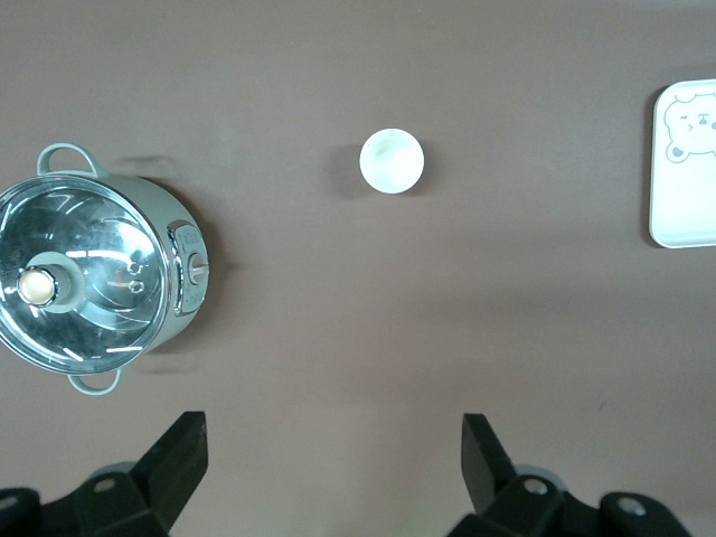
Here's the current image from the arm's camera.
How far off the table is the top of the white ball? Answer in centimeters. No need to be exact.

7

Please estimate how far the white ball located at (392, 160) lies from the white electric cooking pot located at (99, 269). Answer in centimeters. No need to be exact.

40

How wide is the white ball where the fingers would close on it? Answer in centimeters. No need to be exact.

8

